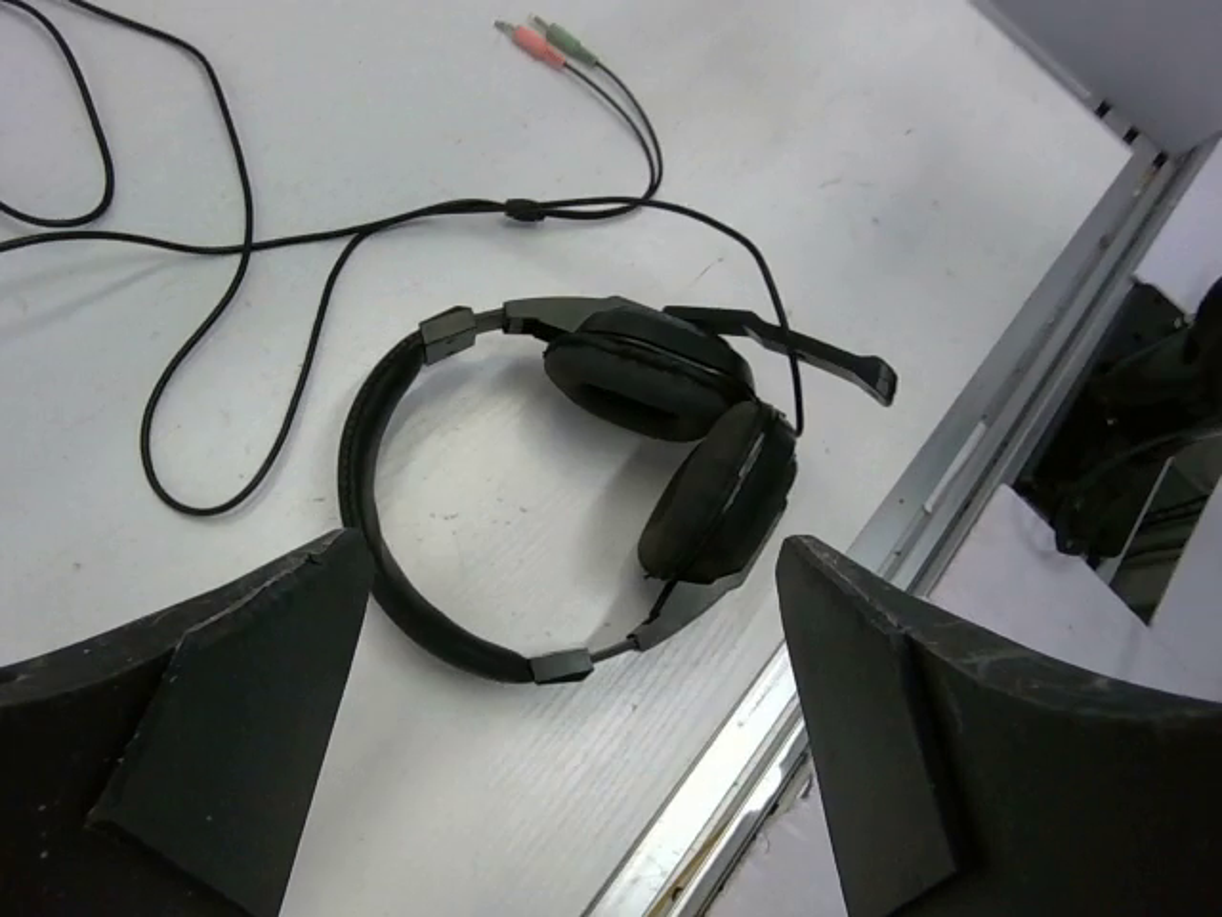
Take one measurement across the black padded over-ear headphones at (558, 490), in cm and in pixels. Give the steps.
Real span ≈ 18.6 cm
Edges: (340, 490), (789, 490)
Apparent span = 789 - 340 = 449 px
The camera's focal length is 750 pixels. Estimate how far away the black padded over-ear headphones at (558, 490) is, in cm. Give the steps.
Depth = focal length · real span / apparent span = 750 · 18.6 / 449 = 31.1 cm
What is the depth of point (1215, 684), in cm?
42.6
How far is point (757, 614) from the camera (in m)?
0.366
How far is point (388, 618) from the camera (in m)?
0.320
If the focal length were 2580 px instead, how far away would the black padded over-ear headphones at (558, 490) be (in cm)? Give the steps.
Depth = focal length · real span / apparent span = 2580 · 18.6 / 449 = 106.9 cm
